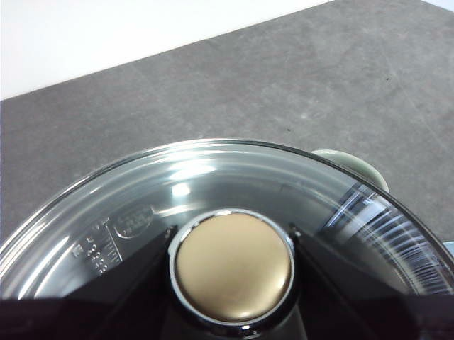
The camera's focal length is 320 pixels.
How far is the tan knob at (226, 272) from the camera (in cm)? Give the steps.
True size: about 3.5 cm
Opposite edges: (189, 302), (278, 233)
Size in pixels = sqrt((278 - 189)^2 + (302 - 233)^2) = 113 px
Distance from the camera = focal length * true size / size in pixels = 320 * 3.5 / 113 = 9.9 cm
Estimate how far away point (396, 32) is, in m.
0.65
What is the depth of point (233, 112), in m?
0.47
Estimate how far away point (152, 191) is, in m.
0.18
